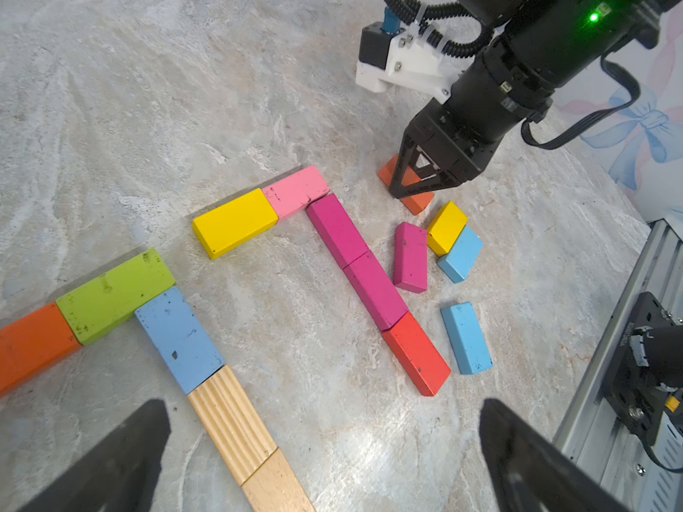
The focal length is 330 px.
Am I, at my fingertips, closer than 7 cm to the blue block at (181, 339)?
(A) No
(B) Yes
A
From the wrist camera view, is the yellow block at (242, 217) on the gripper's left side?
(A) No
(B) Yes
B
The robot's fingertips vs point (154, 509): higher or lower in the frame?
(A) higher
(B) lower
A
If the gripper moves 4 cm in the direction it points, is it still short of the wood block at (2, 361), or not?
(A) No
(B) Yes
B
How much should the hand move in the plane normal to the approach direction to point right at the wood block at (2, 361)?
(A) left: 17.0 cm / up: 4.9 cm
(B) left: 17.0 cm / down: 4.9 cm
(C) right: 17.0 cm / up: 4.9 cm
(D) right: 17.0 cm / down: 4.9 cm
B
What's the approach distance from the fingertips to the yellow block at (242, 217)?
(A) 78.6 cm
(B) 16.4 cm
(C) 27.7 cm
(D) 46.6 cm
B
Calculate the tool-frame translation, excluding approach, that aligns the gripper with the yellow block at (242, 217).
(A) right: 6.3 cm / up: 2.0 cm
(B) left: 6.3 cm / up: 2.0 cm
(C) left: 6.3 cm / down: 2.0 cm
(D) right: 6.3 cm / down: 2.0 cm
C
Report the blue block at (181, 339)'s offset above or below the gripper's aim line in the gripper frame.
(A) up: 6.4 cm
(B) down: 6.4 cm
B
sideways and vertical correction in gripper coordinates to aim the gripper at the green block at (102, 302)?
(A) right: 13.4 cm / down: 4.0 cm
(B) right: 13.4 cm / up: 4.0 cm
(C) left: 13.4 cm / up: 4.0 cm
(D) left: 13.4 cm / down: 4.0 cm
D
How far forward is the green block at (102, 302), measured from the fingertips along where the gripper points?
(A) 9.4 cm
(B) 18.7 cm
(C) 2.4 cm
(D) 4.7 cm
A
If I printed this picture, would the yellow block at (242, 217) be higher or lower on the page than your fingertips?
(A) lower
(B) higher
B
